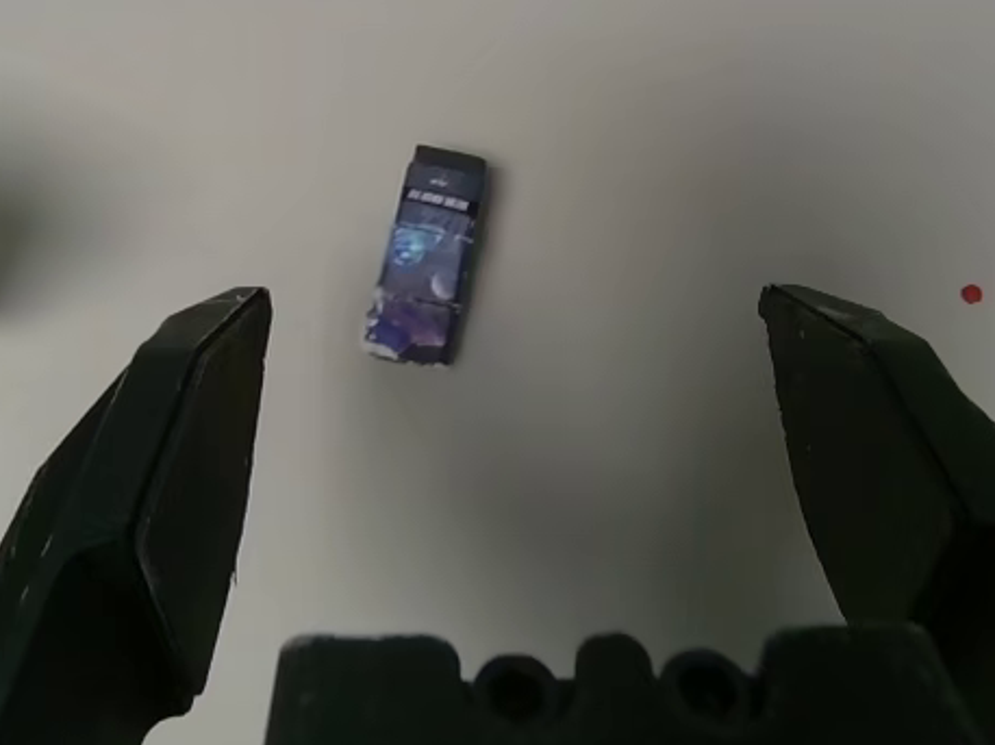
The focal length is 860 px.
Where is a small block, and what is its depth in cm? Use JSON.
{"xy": [422, 250], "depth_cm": 16.6}
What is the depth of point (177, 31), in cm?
18.7
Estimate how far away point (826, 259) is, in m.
0.176
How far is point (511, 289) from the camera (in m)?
0.177
